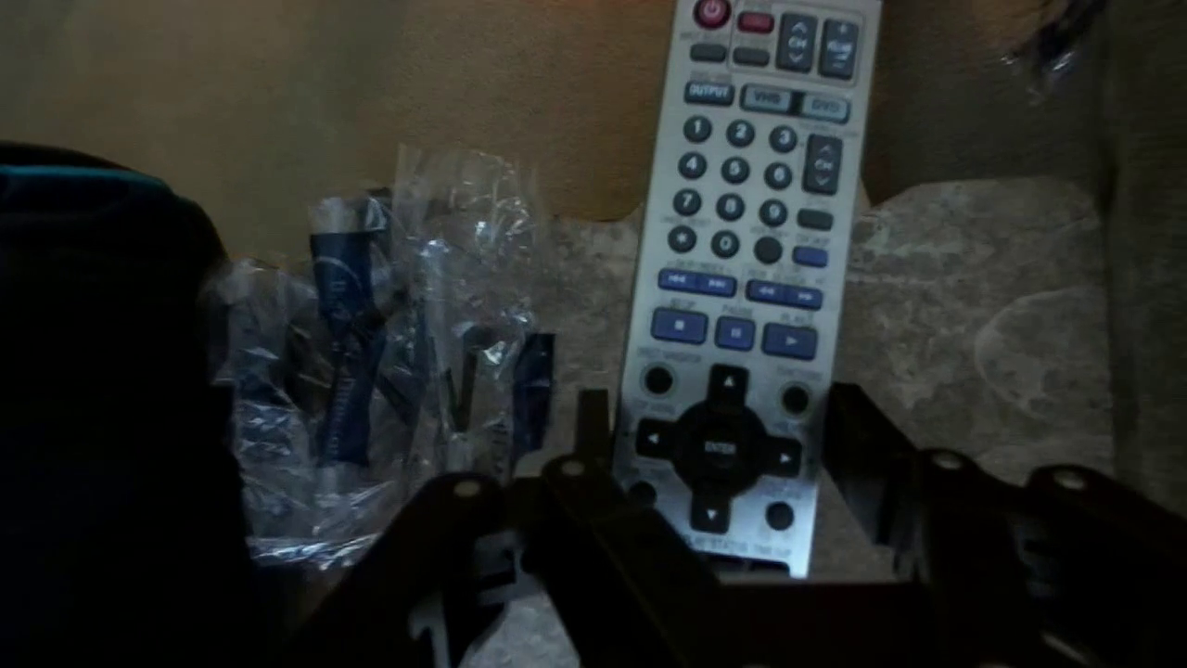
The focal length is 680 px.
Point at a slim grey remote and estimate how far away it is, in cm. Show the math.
Pixel: (742, 278)
Opposite edges: (638, 262), (843, 289)
Span in the image = sqrt((843 - 638)^2 + (289 - 262)^2) = 207 px
Physical span: about 4.9 cm
Distance = focal length * physical span / span in the image = 680 * 4.9 / 207 = 16.1 cm
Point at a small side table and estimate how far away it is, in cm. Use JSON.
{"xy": [1012, 316], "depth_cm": 25.0}
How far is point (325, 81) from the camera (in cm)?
121.5
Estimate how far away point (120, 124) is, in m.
1.41
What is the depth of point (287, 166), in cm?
124.0
